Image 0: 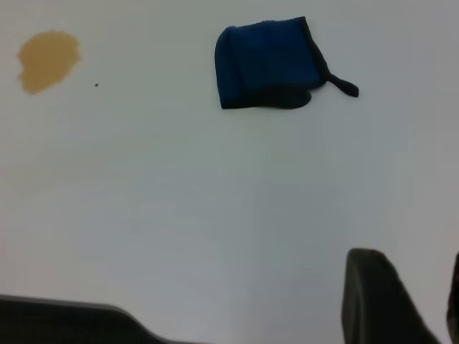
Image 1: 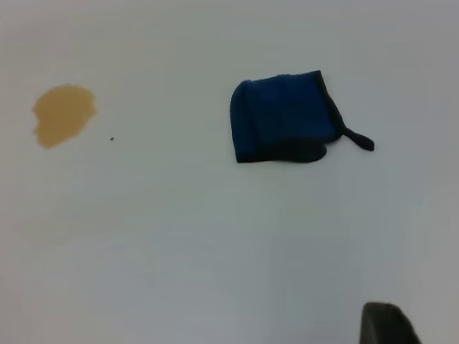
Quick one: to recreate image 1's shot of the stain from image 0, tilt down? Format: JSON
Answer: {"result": "no"}
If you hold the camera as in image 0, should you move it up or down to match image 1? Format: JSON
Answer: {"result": "up"}
